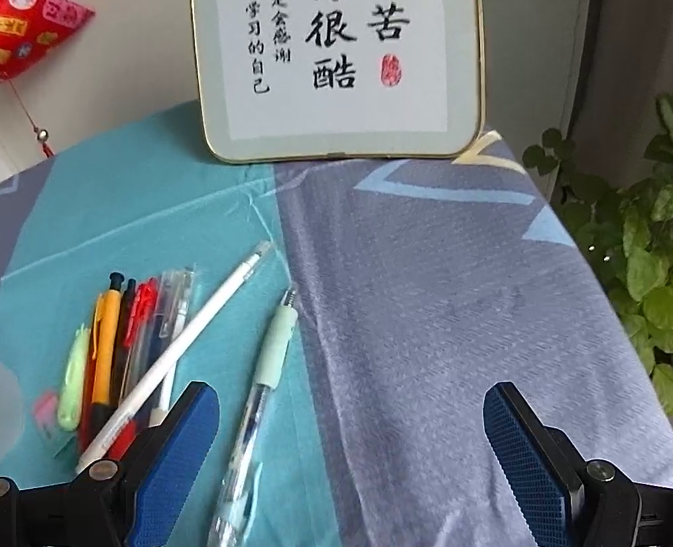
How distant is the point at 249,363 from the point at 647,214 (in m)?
0.371

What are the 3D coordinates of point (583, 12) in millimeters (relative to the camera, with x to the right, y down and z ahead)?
(414, -447, 495)

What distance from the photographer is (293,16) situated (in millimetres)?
224

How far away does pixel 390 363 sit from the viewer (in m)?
0.175

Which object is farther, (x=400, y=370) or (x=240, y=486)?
(x=400, y=370)

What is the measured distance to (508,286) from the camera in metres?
0.188

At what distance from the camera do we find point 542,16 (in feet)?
1.667

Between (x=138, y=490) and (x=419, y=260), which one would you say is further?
(x=419, y=260)

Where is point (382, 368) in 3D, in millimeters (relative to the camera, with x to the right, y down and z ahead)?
(20, 42, 174)

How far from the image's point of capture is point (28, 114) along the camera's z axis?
0.504 metres

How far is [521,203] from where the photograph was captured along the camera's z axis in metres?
0.218

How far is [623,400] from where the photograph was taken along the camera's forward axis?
141mm

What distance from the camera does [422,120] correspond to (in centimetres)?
24.1

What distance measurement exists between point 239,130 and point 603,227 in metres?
0.383

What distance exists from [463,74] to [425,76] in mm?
24

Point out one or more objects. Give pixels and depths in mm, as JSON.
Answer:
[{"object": "pens", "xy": [137, 347], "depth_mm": 189}]

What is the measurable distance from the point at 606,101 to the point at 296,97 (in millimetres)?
671

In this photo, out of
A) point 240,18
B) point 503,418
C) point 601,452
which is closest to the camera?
point 503,418
